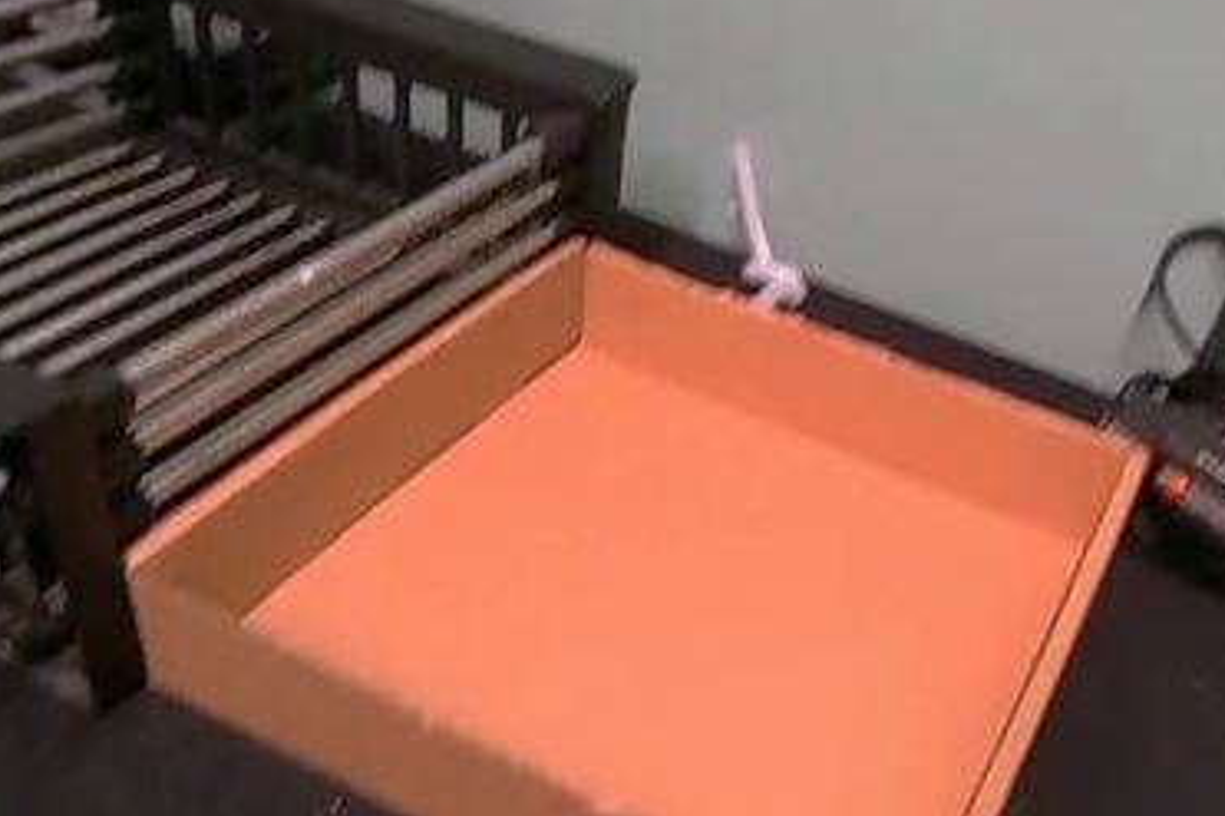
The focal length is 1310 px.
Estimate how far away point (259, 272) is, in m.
0.45
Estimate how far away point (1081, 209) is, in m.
0.46
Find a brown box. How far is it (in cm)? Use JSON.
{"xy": [681, 596], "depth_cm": 36.3}
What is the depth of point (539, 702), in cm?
32.6
